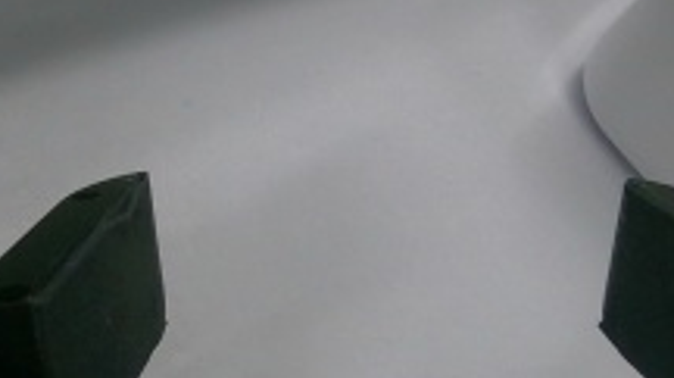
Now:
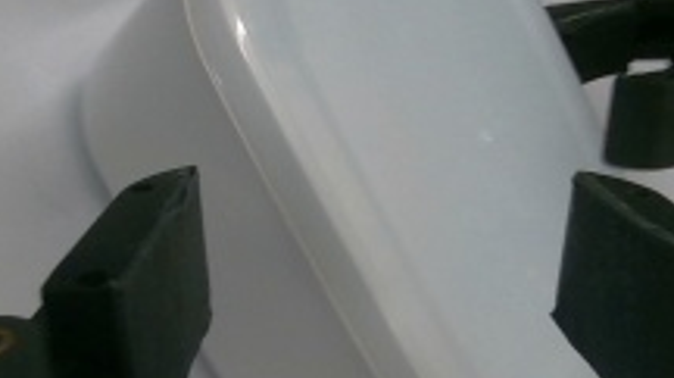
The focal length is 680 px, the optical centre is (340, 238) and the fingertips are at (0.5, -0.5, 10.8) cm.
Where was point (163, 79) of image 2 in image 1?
[665, 39]
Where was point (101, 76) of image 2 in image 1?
[600, 55]
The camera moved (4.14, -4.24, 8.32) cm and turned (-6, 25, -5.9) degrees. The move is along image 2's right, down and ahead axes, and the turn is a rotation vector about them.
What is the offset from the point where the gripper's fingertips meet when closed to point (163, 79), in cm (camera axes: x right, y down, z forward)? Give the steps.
Same point in image 1: (665, 39)
Lens distortion: small
With the camera's turn undone = (665, 39) rotated by (6, -25, 5.9) degrees = (372, 2)
Disparity in x = 372 - 163 = 209 px
Pixels from centre = 372 - 340 = 32 px
Depth = (focal length * move right - pixels from centre * move ahead) / disparity = (680 * 4.14 - 32 * 8.32) / 209 = (2815.2 - 266.24) / 209 = 2548.96 / 209 = 12.2 cm
Right of the camera = (x - centre x) * depth / focal length = (163 - 340) * 12.2 / 680 = -3.2 cm
Down from the camera = (y - centre y) * depth / focal length = (79 - 238) * 12.2 / 680 = -2.9 cm
Offset = (right, down, depth) - fingertips = (-3.2, -2.9, 12.2) - (0.5, -0.5, 10.8) = (-3.7, -2.4, 1.4) cm
Between the fingers? no
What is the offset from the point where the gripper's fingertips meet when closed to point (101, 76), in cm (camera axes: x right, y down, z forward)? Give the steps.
Same point in image 1: (600, 55)
Lens distortion: small
With the camera's turn undone = (600, 55) rotated by (6, -25, 5.9) degrees = (315, 3)
Disparity in x = 315 - 101 = 214 px
Pixels from centre = 315 - 340 = -25 px
Depth = (focal length * move right - pixels from centre * move ahead) / disparity = (680 * 4.14 - (-25) * 8.32) / 214 = (2815.2 - (-208)) / 214 = 3023.2 / 214 = 14.1 cm
Right of the camera = (x - centre x) * depth / focal length = (101 - 340) * 14.1 / 680 = -5.0 cm
Down from the camera = (y - centre y) * depth / focal length = (76 - 238) * 14.1 / 680 = -3.4 cm
Offset = (right, down, depth) - fingertips = (-5.0, -3.4, 14.1) - (0.5, -0.5, 10.8) = (-5.5, -2.9, 3.3) cm
Between the fingers? no
